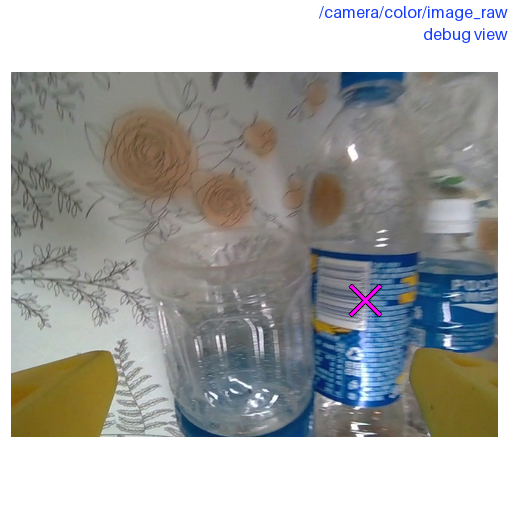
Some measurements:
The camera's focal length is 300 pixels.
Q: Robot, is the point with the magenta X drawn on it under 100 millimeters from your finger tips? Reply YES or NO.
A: YES.
